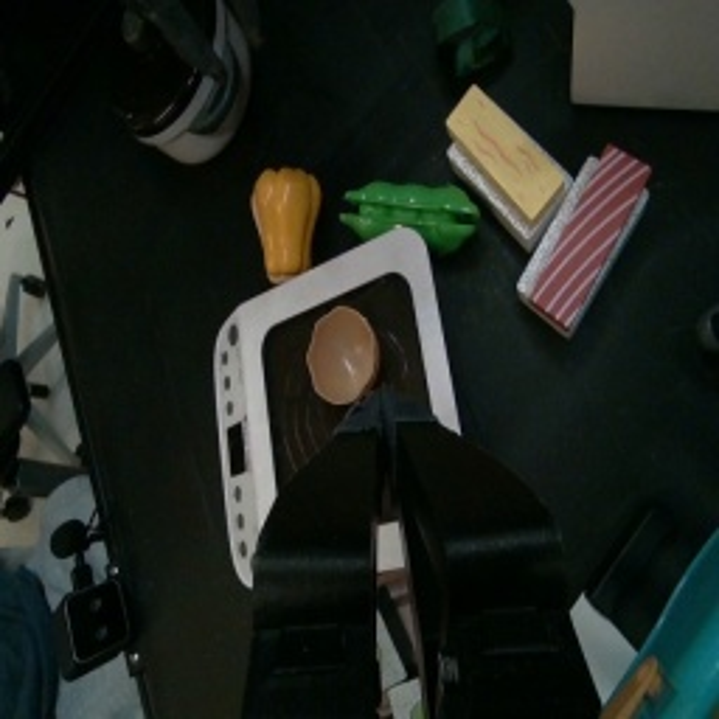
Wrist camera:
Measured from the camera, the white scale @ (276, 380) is 30.5 cm away.
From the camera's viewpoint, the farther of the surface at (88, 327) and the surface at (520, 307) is the surface at (88, 327).
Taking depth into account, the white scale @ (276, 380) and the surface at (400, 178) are 13.5 cm apart.
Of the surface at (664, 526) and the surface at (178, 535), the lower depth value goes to the surface at (664, 526).
